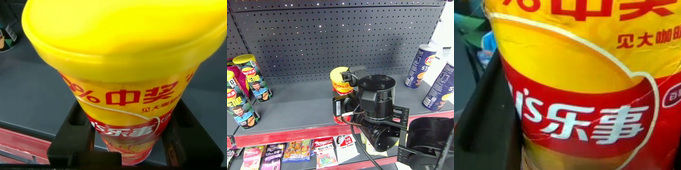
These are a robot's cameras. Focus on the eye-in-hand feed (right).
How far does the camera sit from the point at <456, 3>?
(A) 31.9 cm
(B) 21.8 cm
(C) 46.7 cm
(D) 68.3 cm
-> A
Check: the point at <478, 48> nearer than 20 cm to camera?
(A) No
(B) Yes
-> A
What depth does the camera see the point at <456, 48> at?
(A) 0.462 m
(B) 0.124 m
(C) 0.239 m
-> A
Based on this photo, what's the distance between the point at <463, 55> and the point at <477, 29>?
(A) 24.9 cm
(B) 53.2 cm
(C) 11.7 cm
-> C
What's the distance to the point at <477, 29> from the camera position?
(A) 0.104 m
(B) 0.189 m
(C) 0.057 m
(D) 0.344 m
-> D
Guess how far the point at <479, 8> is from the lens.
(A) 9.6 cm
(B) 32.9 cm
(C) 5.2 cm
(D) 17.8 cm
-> B
